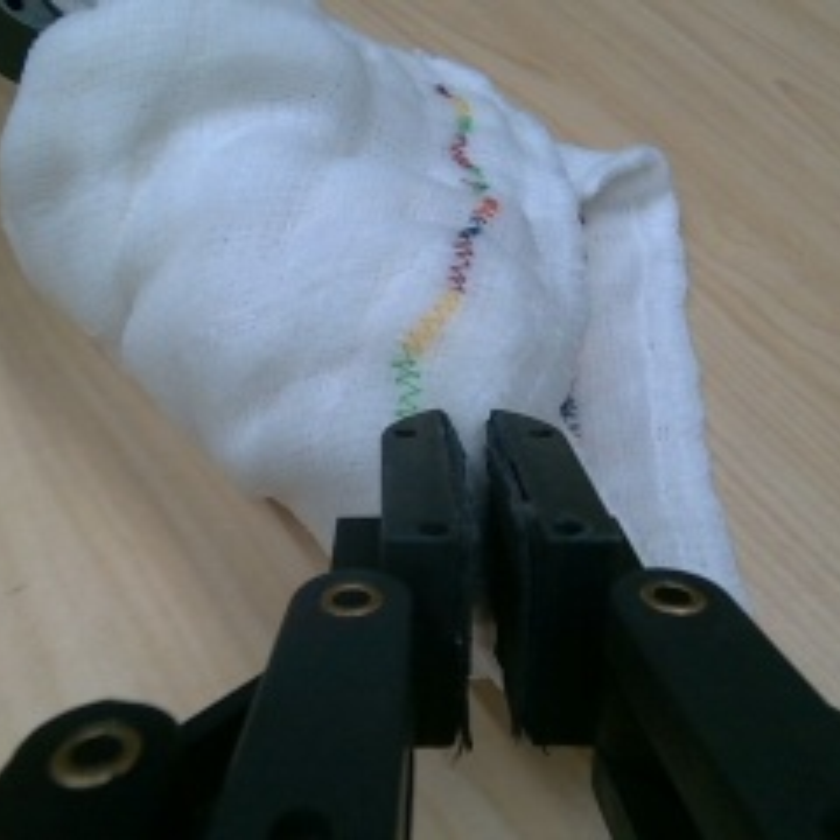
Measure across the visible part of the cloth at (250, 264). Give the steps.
Physical size ≈ 14.1 cm
Edge pixels: (12, 236), (679, 316)
Size in the image = √((679 - 12)² + (316 - 236)²) = 672 px
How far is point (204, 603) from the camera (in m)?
0.149
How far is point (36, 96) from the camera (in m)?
0.114
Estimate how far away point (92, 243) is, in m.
0.120
